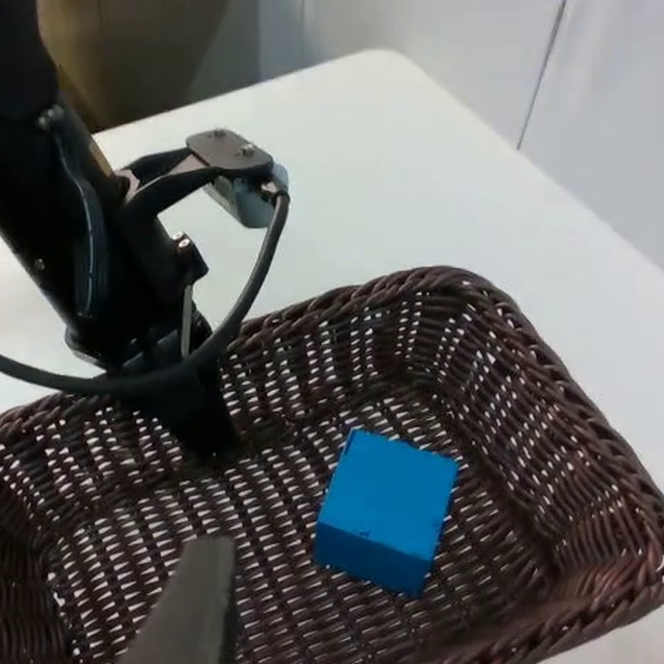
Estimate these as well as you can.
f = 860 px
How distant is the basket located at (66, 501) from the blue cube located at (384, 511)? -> 193 millimetres
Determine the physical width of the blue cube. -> 64 millimetres
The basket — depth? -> 531 millimetres
